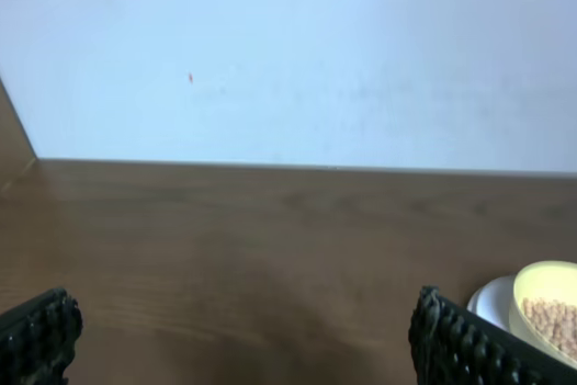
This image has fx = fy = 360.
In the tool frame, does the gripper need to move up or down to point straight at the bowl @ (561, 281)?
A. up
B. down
B.
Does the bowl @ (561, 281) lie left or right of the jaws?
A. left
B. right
B.
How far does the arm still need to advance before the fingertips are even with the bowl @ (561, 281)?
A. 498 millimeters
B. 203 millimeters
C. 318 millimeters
B.
